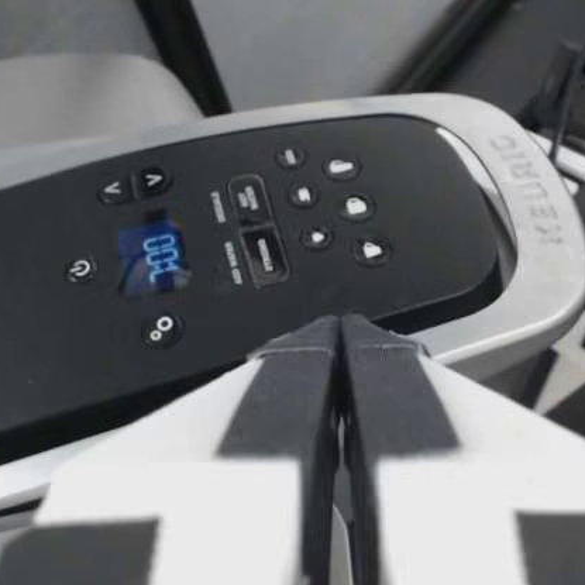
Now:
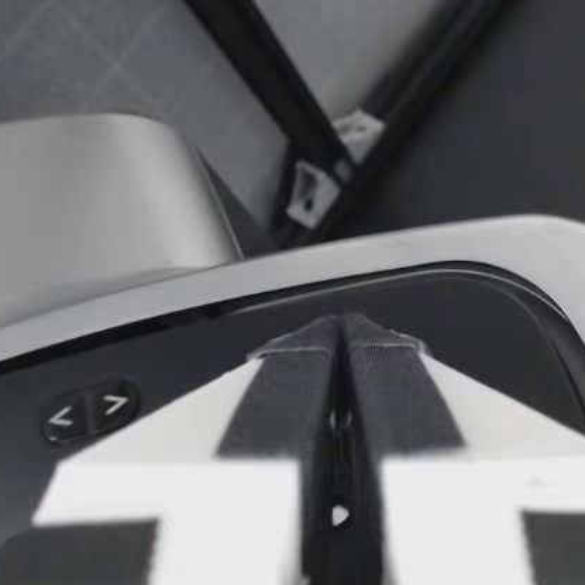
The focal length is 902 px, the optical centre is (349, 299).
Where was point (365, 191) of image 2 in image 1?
hidden
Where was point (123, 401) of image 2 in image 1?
[153, 179]
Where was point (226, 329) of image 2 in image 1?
[229, 141]
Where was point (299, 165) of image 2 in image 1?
hidden
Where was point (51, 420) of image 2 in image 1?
[97, 192]
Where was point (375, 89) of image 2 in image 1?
hidden
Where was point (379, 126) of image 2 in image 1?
hidden
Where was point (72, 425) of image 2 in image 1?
[114, 194]
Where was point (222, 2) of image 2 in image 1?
[186, 56]
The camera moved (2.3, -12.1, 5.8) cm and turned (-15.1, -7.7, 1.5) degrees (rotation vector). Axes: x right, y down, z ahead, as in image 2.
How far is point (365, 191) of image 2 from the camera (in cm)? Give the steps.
Same point in image 1: hidden, so can't triangulate
Depth ≈ 51.7 cm
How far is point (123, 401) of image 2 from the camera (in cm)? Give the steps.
Same point in image 1: (153, 179)
Lens distortion: small
Without the rotation = (153, 179) rotated by (15.1, 7.7, -1.5) degrees = (262, -69)
Shift in y = -69 - 401 = -470 px
Pixels from centre = -69 - 299 = -368 px
Depth = (focal length · move down - pixels from centre · move ahead) / shift = (902 · (-12.1) - (-368) · 5.8) / (-470) = (-10914.2 - (-2134.4)) / (-470) = -8779.8 / (-470) = 18.7 cm
